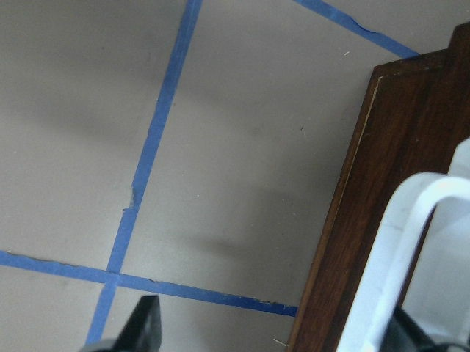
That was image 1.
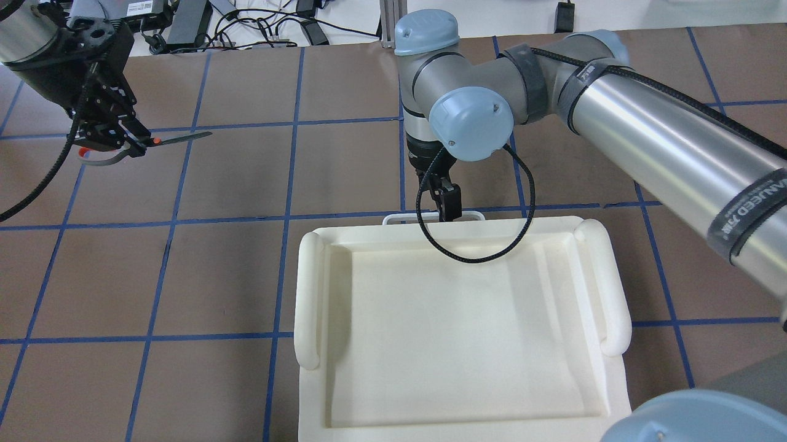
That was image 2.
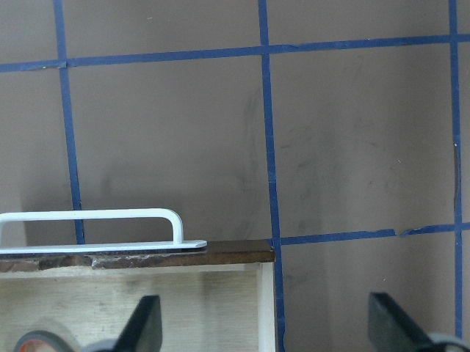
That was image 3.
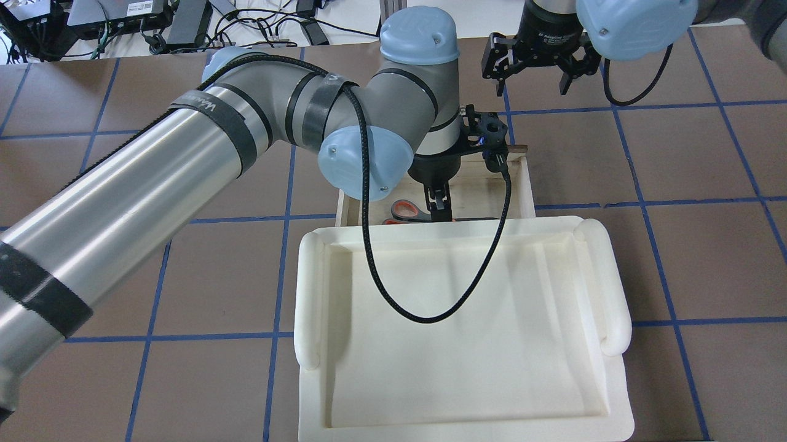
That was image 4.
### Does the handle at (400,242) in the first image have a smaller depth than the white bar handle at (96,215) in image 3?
Yes

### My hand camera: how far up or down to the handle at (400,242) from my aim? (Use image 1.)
Up 3 cm

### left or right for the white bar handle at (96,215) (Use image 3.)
Left

